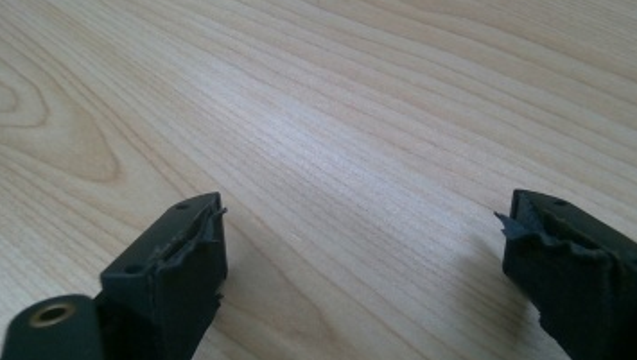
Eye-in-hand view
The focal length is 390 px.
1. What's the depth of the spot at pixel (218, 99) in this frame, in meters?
Maybe 0.138 meters.
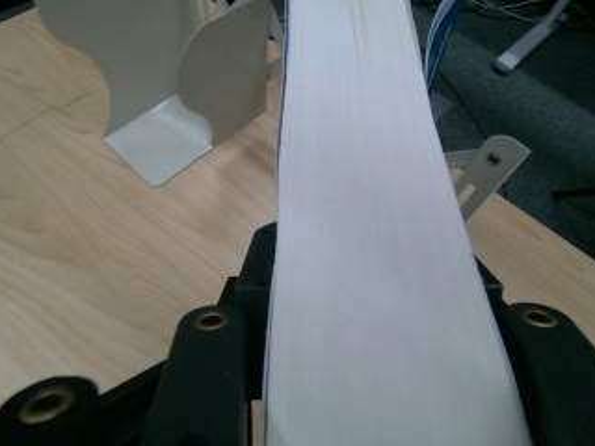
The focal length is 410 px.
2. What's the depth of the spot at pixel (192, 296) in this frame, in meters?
Maybe 0.360 meters.
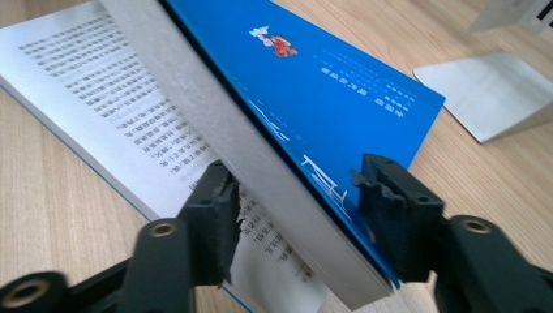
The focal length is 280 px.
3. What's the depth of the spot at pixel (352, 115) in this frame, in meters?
Maybe 0.181 meters.
